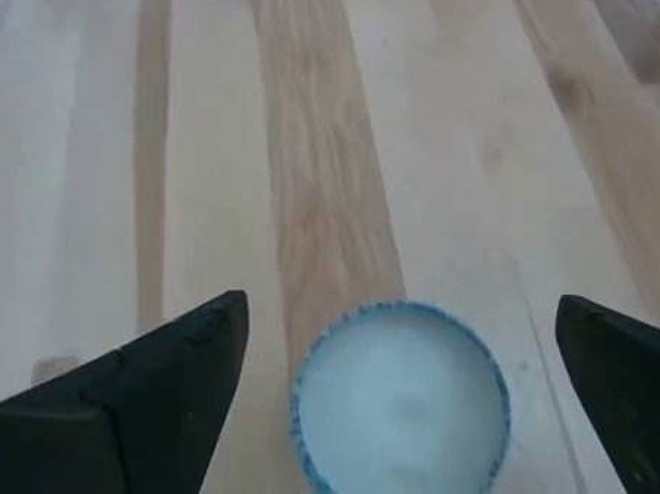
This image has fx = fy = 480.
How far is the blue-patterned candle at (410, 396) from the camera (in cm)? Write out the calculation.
True span ≈ 6.1 cm
Opposite edges: (291, 396), (509, 396)
Span in pixels = 509 − 291 = 218 px
Distance from the camera = focal length × true span ÷ span in pixels = 480 × 6.1 ÷ 218 = 13.4 cm
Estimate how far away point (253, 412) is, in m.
0.163
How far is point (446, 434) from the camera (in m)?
0.131
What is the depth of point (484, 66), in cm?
23.3
